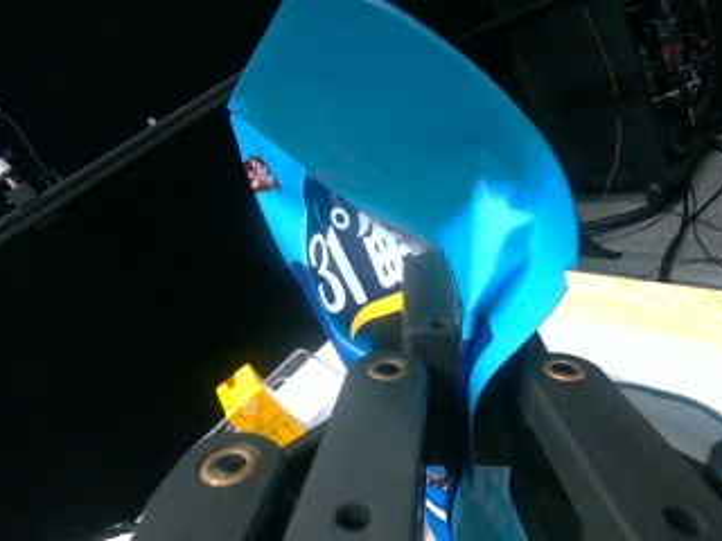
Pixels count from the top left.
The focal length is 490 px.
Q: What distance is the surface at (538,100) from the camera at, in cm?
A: 143.5
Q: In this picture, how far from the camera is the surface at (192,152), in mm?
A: 1197
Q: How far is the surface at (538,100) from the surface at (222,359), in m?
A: 1.172
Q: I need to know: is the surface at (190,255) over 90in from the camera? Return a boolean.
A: false
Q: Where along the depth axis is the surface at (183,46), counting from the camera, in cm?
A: 117.8
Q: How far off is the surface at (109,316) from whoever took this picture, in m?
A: 1.183
